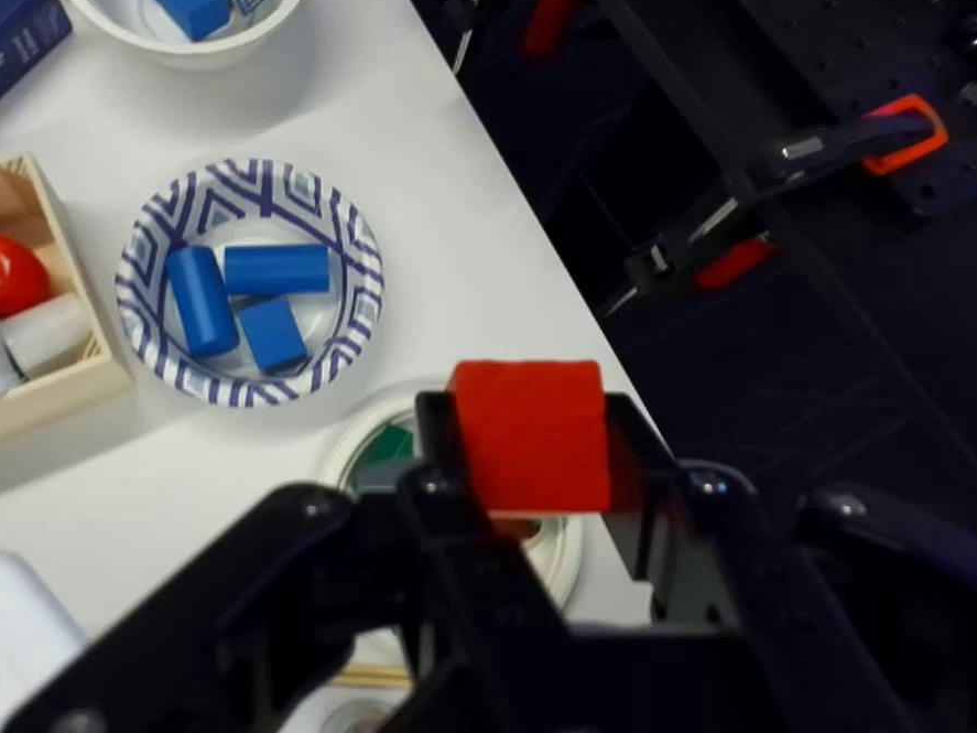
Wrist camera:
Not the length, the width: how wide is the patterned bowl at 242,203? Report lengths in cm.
That'd be about 14.8 centimetres.

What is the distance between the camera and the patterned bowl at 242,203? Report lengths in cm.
49.2 centimetres from the camera.

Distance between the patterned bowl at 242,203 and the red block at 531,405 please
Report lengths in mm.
Roughly 368 millimetres.

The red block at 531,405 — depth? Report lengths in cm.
Close to 15.6 centimetres.

